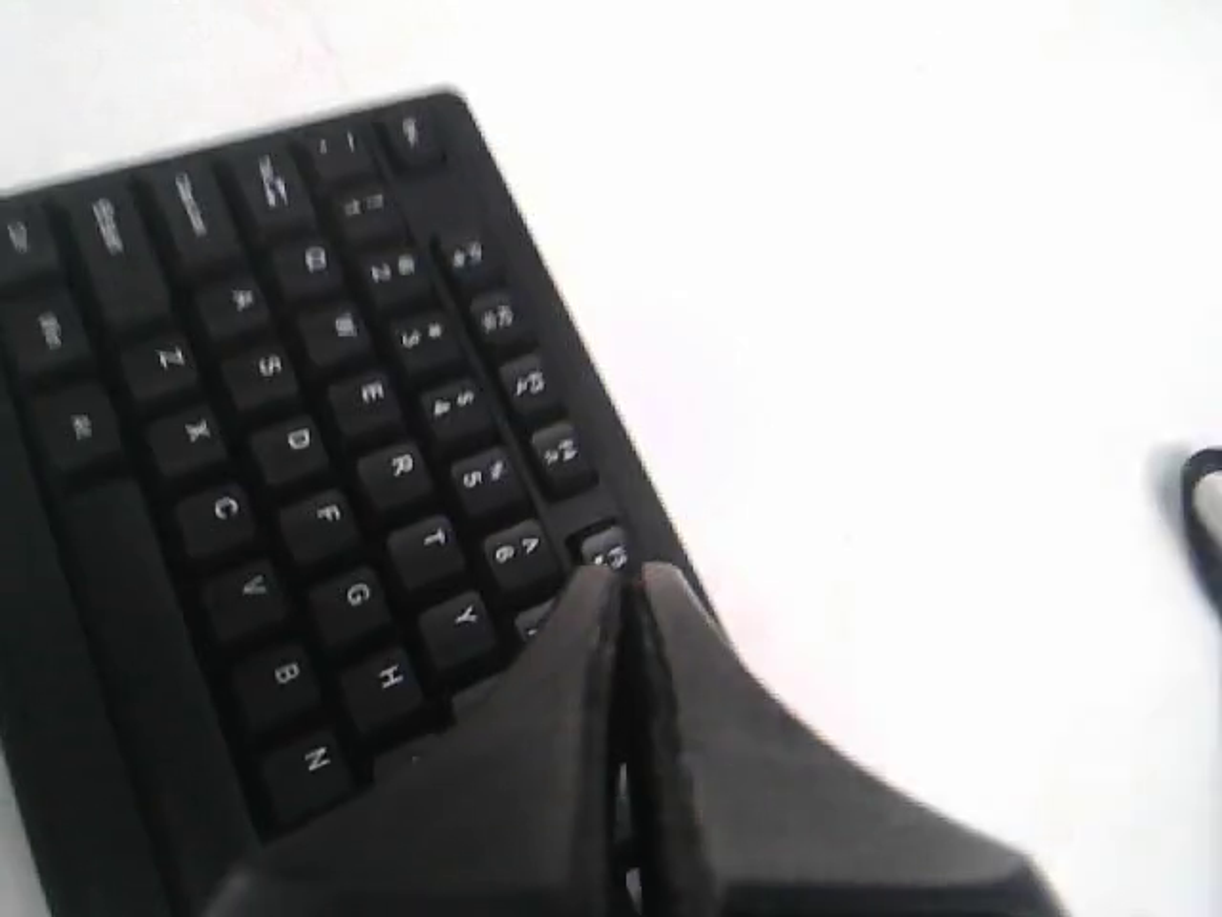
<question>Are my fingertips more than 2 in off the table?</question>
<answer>yep</answer>
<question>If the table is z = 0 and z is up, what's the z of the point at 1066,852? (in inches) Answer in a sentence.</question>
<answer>Measured up from the table, the point at 1066,852 is at 0 in.</answer>
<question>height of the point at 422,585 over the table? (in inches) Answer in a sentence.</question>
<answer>Measured up from the table, the point at 422,585 is at 1 in.</answer>
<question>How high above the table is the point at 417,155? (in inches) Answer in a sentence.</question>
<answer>Measured up from the table, the point at 417,155 is at 1 in.</answer>
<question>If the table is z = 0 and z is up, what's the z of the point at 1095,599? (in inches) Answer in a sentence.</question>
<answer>Relative to the table, the height of the point at 1095,599 is 0 in.</answer>
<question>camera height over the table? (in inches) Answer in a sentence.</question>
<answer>The lens's height over the table is 9 in.</answer>
